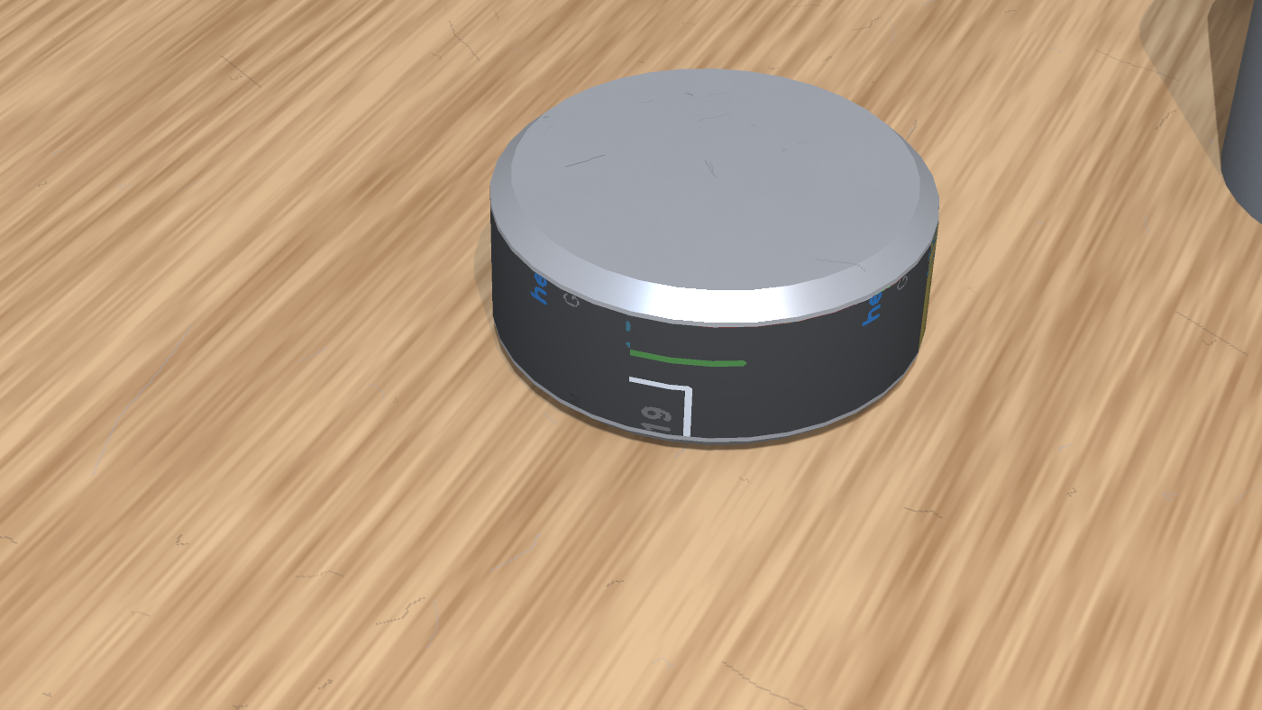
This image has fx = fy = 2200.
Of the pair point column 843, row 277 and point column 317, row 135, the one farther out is point column 317, row 135.
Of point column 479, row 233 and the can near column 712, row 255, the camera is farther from point column 479, row 233.
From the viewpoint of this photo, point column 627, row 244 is 0.395 m away.
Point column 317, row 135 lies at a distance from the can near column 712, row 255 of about 0.131 m.
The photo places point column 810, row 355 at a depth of 0.392 m.
